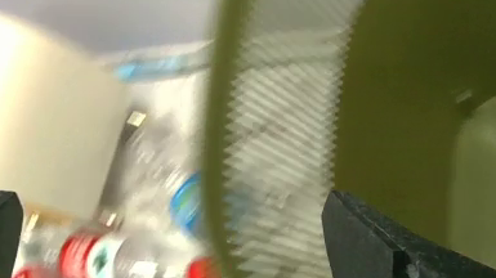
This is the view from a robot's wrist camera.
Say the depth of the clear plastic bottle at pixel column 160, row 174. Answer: 65.9 cm
